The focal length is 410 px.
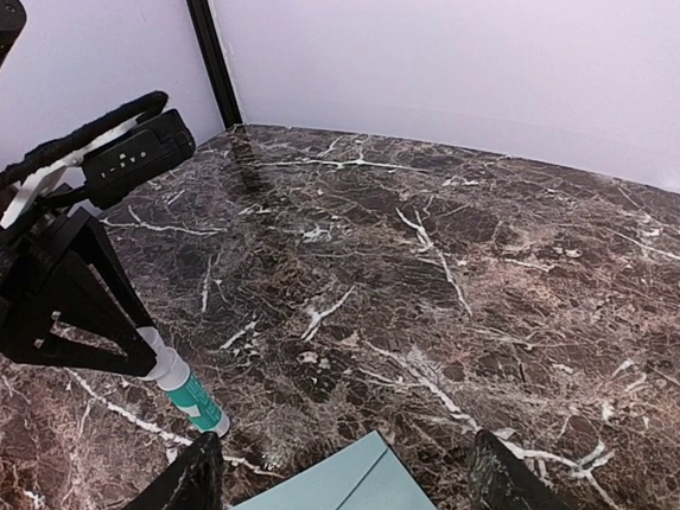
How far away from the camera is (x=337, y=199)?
0.48m

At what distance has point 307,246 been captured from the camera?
0.42m

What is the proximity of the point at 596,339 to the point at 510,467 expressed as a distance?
0.822 ft

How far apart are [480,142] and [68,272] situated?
0.53m

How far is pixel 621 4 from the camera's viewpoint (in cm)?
31.8

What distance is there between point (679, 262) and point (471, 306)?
0.22m

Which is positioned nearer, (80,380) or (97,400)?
(97,400)

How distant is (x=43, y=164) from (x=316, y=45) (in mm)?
571

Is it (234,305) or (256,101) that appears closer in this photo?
(234,305)

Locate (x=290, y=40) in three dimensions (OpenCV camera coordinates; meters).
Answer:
(-0.085, -0.362, 0.622)

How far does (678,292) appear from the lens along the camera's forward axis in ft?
0.89

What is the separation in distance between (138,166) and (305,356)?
202 mm

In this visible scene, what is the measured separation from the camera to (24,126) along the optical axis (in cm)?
48.5

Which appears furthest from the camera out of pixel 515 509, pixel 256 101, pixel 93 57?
pixel 256 101

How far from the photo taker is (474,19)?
1.435 ft

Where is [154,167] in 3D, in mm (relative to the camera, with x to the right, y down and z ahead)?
(-79, -37, 158)

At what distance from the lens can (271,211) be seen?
1.593 feet

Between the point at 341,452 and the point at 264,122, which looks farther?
the point at 264,122

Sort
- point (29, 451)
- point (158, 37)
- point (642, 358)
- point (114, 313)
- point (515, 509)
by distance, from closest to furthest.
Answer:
point (515, 509) < point (114, 313) < point (642, 358) < point (29, 451) < point (158, 37)

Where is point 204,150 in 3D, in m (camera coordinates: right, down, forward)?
(-0.247, -0.190, 0.697)

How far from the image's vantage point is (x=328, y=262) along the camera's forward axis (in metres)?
0.39

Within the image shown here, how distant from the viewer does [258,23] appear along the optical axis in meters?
0.63

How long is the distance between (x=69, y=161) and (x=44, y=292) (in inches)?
2.30
